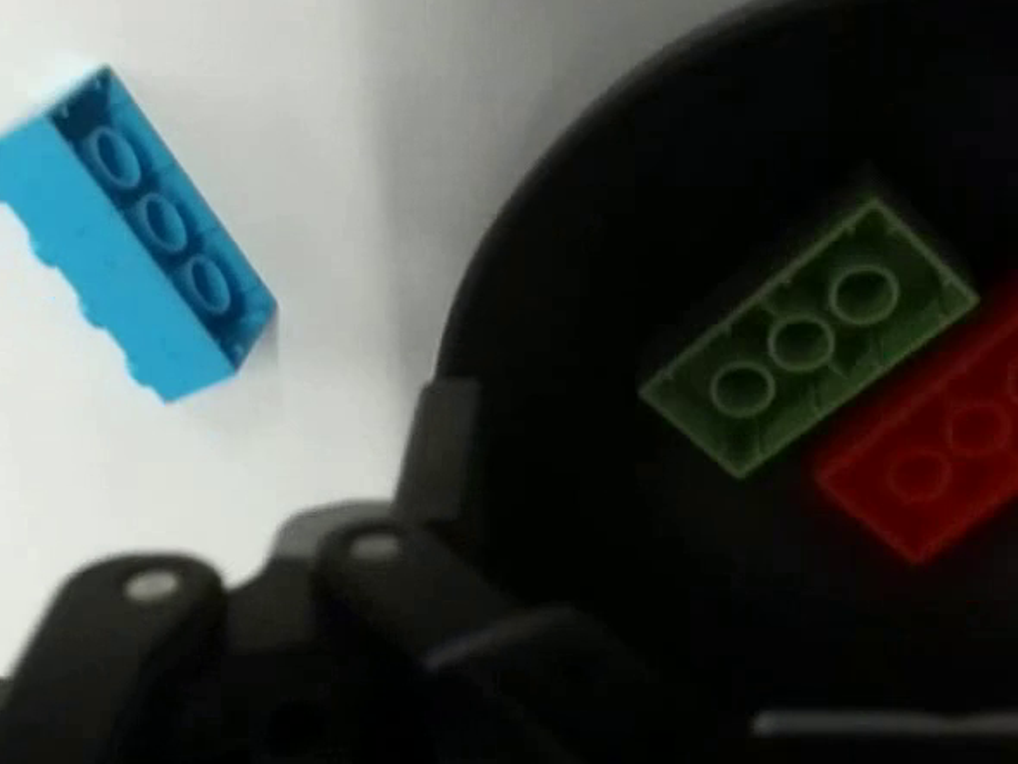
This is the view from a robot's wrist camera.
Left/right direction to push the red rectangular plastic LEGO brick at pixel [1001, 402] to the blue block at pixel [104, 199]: left.
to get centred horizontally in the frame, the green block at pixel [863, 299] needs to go left.
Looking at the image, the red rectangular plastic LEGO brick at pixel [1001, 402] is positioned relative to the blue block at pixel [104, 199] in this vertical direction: down.
